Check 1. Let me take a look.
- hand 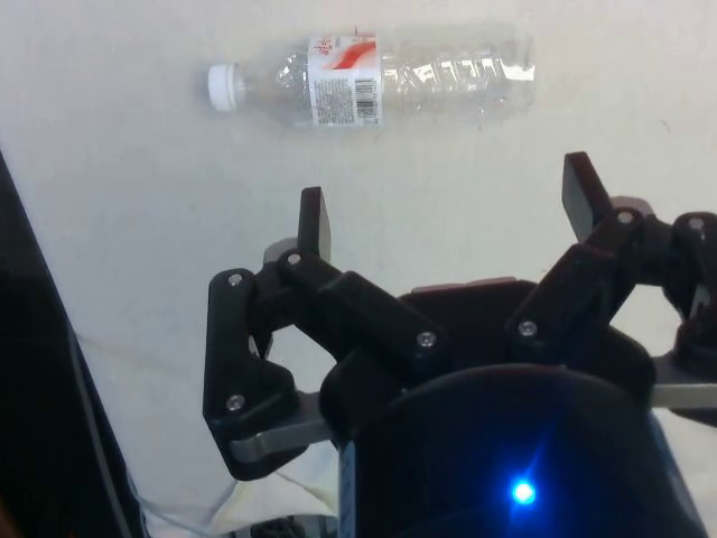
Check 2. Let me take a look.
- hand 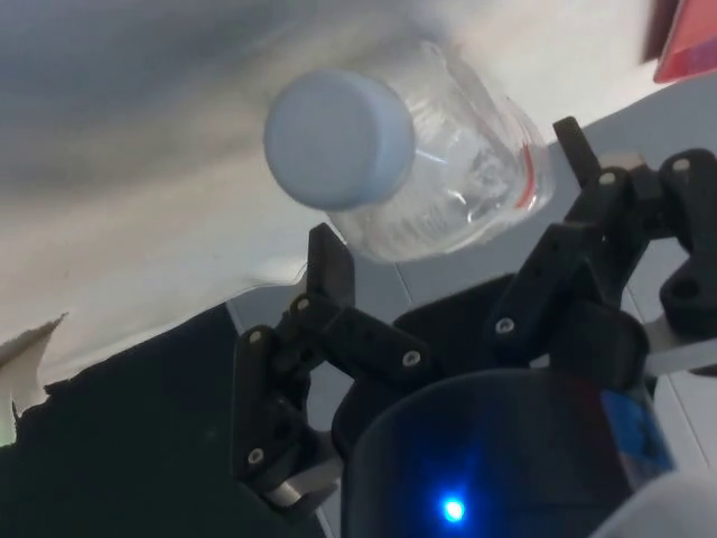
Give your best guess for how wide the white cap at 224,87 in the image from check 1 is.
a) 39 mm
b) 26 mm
b) 26 mm
